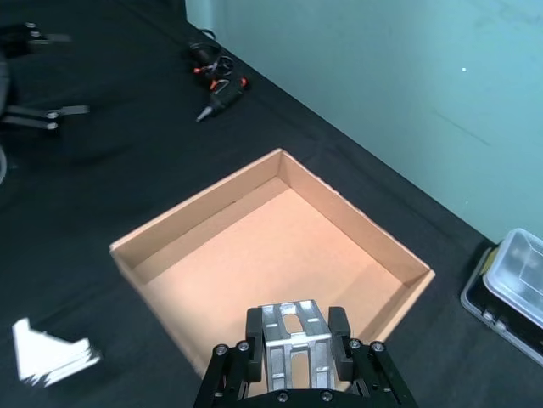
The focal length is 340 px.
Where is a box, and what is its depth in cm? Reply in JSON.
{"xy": [268, 235], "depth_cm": 34.5}
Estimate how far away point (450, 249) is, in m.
0.37
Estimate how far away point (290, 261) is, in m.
0.33
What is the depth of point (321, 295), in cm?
31.3
